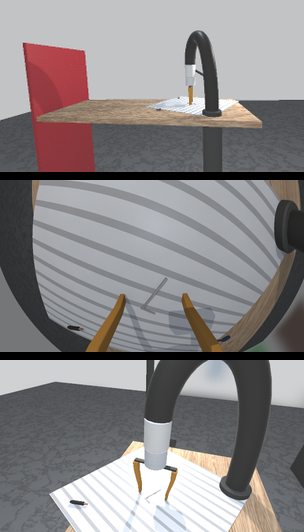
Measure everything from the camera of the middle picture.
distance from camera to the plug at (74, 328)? Around 18.5 centimeters
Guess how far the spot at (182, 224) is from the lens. Around 10.6 centimeters
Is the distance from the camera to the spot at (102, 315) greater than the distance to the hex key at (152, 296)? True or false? True
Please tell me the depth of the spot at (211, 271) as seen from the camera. Around 12.8 centimeters
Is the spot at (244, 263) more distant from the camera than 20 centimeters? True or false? False
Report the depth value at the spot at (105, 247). Around 11.7 centimeters
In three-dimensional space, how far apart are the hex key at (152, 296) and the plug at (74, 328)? Around 19.8 centimeters
